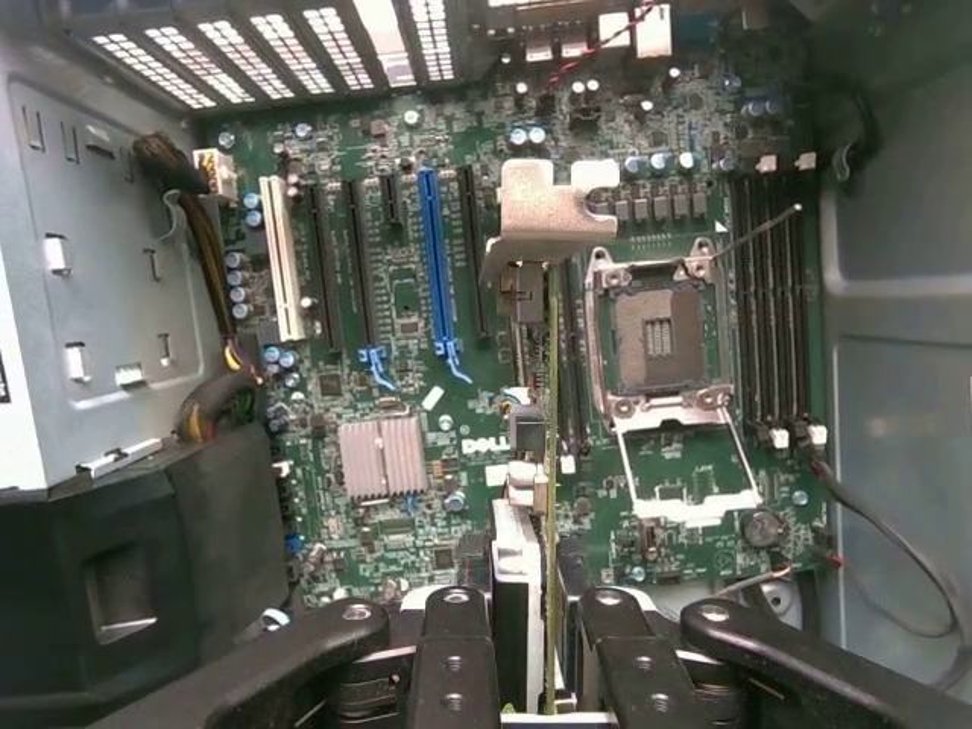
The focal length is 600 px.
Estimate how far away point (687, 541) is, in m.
0.341
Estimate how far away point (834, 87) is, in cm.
29.7
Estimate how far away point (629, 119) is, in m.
0.315
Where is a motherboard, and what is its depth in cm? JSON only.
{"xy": [366, 216], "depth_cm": 32.1}
